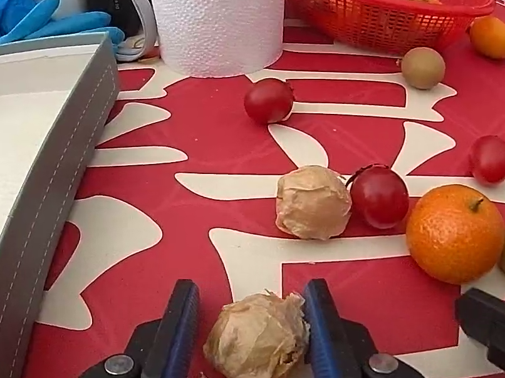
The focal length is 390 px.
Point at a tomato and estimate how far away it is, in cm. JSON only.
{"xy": [379, 196], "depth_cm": 13.2}
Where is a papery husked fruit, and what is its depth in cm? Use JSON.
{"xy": [259, 348], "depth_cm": 9.6}
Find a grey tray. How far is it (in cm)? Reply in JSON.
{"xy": [52, 169], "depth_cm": 12.7}
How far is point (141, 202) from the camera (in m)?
0.155
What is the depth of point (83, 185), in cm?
16.0
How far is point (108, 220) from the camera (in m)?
0.149
